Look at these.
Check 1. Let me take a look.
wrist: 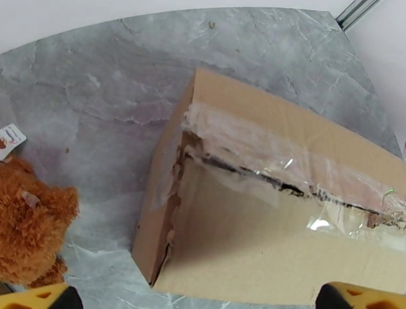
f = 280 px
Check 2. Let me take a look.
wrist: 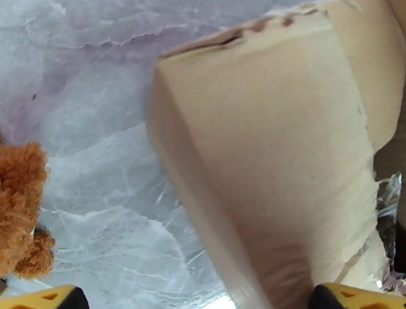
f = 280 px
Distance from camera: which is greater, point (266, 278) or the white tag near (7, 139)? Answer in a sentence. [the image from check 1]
In terms of distance to the camera, between point (266, 278) and the white tag near (7, 139) the larger belongs to the white tag near (7, 139).
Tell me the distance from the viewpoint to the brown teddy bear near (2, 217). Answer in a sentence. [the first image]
In camera coordinates, the brown teddy bear near (2, 217) has a depth of 16.6 centimetres.
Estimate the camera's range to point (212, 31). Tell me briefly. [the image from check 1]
From the lens, point (212, 31) is about 39.5 centimetres away.
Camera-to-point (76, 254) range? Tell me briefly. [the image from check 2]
The z-distance from the camera to point (76, 254) is 21.3 centimetres.
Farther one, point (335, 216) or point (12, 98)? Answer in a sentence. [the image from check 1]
From the camera's viewpoint, the farther of point (335, 216) and point (12, 98) is point (12, 98).
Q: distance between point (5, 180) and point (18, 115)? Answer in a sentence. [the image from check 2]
The direct distance between point (5, 180) and point (18, 115) works out to 9.5 centimetres.
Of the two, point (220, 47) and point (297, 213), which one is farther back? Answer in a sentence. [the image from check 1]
Measured from the camera, the farther of point (220, 47) and point (297, 213) is point (220, 47).
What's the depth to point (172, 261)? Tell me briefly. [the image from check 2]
Point (172, 261) lies at roughly 23.3 centimetres from the camera.
